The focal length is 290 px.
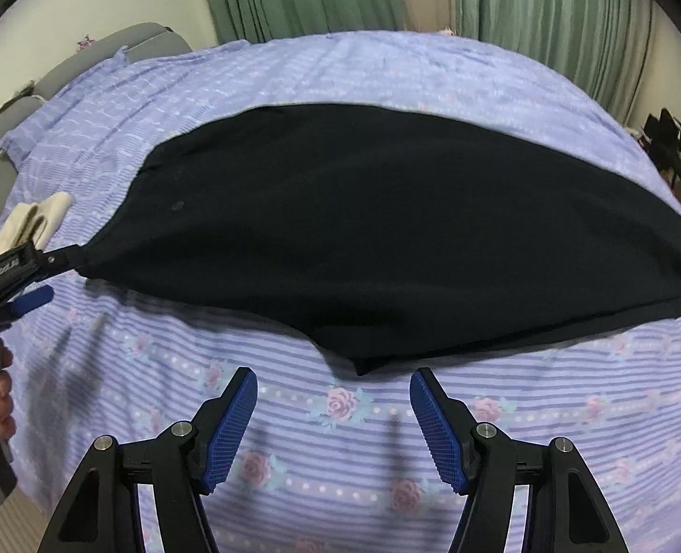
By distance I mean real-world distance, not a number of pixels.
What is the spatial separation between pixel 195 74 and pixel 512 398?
1047 millimetres

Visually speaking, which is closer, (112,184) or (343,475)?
(343,475)

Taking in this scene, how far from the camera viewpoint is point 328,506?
11.7 cm

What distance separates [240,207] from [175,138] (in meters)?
0.22

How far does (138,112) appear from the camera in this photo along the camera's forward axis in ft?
1.75

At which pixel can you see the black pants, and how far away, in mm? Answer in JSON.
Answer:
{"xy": [376, 225], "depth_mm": 190}

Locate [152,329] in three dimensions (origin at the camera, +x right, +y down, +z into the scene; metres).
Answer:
(-0.142, 0.039, 0.184)

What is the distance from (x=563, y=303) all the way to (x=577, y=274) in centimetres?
3.9

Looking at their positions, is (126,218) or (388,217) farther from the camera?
(126,218)

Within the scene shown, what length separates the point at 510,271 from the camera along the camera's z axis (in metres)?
0.17

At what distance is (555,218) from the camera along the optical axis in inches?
7.92

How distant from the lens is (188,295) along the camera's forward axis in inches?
7.00

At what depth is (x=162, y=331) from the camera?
18.2 centimetres

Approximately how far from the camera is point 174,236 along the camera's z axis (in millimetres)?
189

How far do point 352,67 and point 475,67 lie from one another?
0.29m

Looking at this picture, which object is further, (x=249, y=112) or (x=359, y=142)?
(x=249, y=112)

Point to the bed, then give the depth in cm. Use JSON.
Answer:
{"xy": [376, 441], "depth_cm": 13.4}

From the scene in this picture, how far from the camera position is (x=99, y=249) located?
0.21m

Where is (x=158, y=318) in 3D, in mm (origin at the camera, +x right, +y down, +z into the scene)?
(-139, 30, 189)
